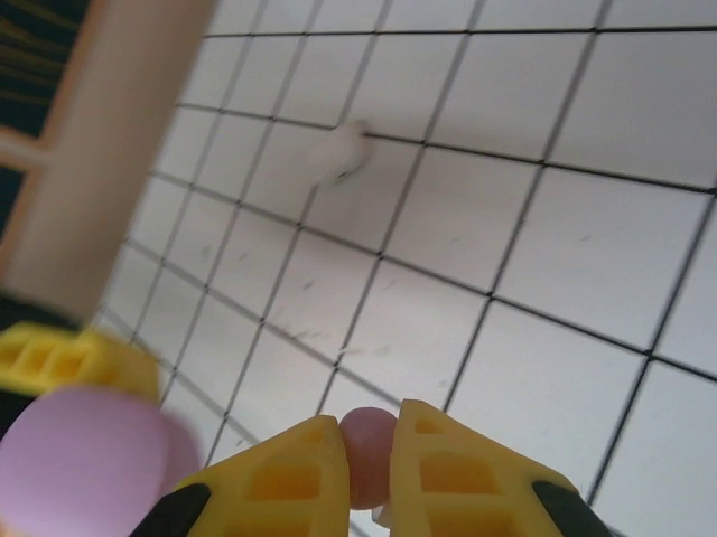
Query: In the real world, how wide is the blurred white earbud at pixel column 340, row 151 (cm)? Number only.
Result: 5.8
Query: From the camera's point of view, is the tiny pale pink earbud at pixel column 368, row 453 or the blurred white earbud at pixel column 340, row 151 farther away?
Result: blurred white earbud
